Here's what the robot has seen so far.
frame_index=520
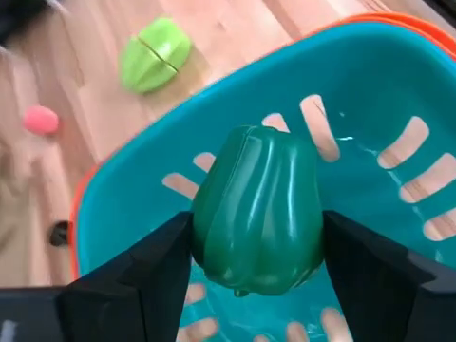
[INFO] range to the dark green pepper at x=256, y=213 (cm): 9.1
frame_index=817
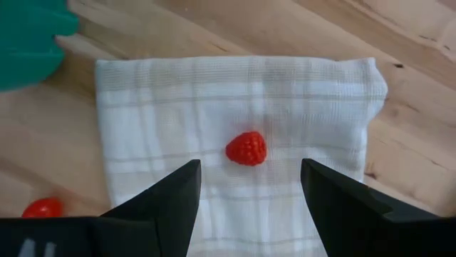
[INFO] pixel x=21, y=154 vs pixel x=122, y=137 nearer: pixel x=122, y=137
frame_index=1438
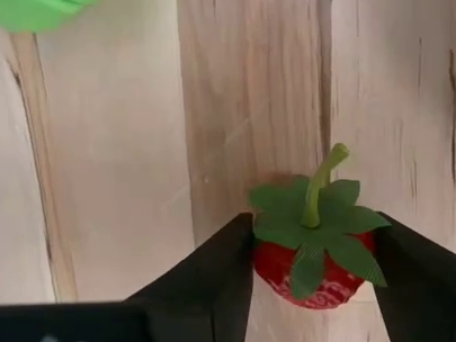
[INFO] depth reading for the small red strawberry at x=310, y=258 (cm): 8.5
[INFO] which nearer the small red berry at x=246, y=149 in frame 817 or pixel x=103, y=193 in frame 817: small red berry at x=246, y=149 in frame 817
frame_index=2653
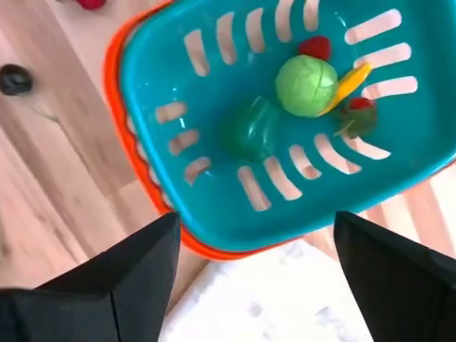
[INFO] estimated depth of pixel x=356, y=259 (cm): 9.0
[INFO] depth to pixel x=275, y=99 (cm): 27.7
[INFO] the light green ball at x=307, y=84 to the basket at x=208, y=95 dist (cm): 8.6
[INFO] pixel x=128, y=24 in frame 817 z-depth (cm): 16.7
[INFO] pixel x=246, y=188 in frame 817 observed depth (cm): 17.3
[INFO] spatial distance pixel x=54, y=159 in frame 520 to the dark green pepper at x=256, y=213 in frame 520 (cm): 31.9
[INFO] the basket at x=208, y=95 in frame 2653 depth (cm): 27.6
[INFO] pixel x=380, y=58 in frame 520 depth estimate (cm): 15.5
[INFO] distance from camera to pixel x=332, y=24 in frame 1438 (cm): 10.0
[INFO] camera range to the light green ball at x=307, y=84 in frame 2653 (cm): 24.3
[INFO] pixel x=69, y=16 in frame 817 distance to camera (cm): 14.8
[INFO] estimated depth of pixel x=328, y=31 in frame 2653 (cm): 27.0
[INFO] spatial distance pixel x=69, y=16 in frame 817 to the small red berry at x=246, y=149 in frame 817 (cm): 14.4
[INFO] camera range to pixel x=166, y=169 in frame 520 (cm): 20.1
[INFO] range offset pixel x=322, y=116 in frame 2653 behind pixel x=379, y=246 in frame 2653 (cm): 20.8
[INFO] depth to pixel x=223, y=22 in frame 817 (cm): 16.7
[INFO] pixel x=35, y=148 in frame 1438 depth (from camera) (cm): 13.1
